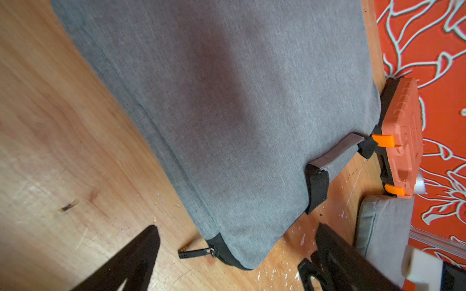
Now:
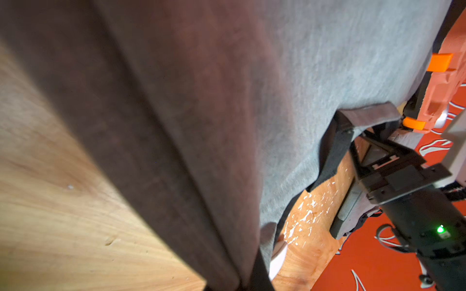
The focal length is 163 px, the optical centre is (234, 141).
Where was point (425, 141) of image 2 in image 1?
[422, 208]
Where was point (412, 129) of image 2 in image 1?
[396, 195]
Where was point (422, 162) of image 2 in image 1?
moved
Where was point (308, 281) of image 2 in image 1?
out of view
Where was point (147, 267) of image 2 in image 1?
out of view
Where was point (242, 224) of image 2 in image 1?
moved
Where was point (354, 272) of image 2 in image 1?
out of view
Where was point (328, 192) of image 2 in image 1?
hidden
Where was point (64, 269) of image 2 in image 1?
out of view
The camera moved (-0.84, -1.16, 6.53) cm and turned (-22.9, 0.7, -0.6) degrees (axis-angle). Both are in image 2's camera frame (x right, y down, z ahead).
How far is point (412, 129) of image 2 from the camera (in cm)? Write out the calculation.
Match in image 1: (396, 195)
Lens distortion: small
Corrected for the turn = (396, 195) rotated by (22.9, -0.7, 0.6) degrees = (384, 129)
Disparity in x = 384 - 412 = -28 px
Pixels from centre = 384 - 234 = 150 px
Depth = (focal length × move right - pixels from centre × move ahead) / disparity = (163 × (-0.84) - 150 × 6.53) / (-28) = (-136.92 - 979.5) / (-28) = -1116.42 / (-28) = 39.9 cm
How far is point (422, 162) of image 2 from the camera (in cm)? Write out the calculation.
Match in image 1: it moved, so can't triangulate
Depth by eye ≈ 19.5 cm
